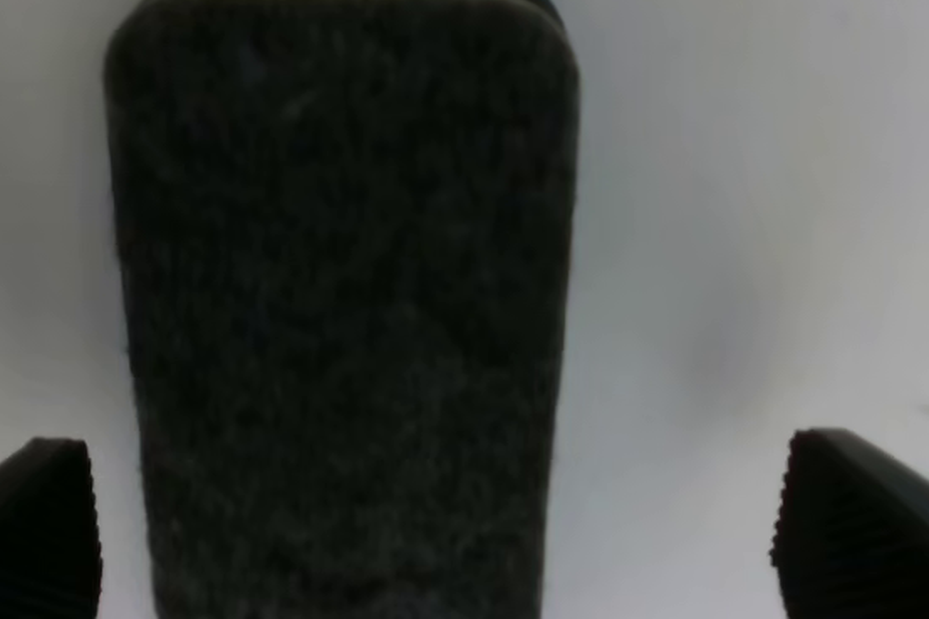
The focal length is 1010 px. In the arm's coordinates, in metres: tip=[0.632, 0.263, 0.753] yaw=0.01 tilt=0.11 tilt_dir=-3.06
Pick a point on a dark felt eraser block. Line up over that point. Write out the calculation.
Dark felt eraser block: at (337, 299)
Going straight down, the gripper lands at: (433, 469)
Offset right in the image ≈ -0.010 m
Offset up in the image ≈ 0.027 m
Image right, in the arm's axes = (cos(yaw), sin(yaw)) = (cos(0.01), sin(0.01)) = (1.000, 0.010)
Image up, in the arm's axes = (-sin(yaw), cos(yaw)) = (-0.010, 1.000)
Move = offset right × image right + offset up × image up = -0.010 × (1.000, 0.010) + 0.027 × (-0.010, 1.000) = (-0.010, 0.027) m
New position = tip + move = (0.632, 0.263) + (-0.010, 0.027) = (0.622, 0.290) m
Distance to move = √((-0.010)² + 0.027²) = 0.029 m
Lined up before the move (within 0.02 m)? 0.029 ≥ 0.02, so no
